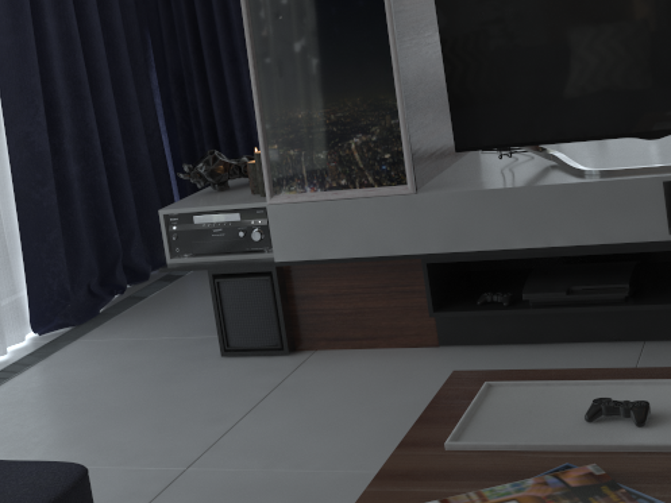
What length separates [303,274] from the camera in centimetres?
393

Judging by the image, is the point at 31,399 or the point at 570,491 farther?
the point at 31,399

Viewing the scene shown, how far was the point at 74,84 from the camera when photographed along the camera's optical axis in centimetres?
488

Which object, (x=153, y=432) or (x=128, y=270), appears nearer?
(x=153, y=432)

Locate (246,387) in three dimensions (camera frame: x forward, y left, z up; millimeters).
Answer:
(3722, 272, -410)

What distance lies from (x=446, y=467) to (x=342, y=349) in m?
1.86

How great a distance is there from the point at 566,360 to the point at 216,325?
1.18 m

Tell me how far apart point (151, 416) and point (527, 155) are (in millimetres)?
1503

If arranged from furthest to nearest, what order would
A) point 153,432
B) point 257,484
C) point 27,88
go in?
point 27,88 > point 153,432 > point 257,484

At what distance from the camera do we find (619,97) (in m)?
3.56

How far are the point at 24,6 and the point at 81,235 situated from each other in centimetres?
97

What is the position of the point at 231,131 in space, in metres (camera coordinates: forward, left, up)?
(5.50, 0.48, 0.55)

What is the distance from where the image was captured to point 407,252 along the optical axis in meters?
3.72

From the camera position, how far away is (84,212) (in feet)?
16.4

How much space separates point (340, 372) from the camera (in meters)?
3.72

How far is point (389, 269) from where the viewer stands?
381 cm

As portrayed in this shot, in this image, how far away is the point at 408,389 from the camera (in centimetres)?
350

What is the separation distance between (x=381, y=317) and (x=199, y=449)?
0.84m

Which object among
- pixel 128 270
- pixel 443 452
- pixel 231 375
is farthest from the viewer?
pixel 128 270

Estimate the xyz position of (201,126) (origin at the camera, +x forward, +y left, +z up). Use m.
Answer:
(5.46, 0.61, 0.58)

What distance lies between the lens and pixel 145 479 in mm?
3141

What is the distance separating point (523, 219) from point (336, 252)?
0.61m
